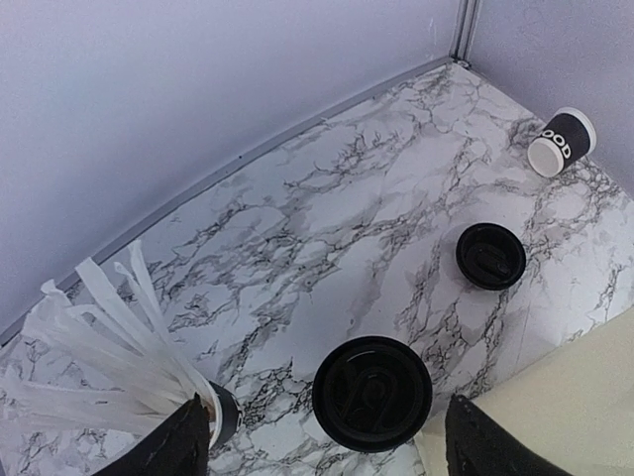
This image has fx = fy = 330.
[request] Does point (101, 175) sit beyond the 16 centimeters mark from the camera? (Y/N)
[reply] Y
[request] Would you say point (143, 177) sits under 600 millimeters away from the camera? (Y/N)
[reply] Y
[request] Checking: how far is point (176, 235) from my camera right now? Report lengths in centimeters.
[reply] That's 43.8 centimeters.
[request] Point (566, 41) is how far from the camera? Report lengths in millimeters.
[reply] I'd say 422 millimeters.
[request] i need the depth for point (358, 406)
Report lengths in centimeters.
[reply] It's roughly 21.4 centimeters from the lens.
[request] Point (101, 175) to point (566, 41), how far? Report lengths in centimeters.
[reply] Somewhere around 79.5 centimeters.
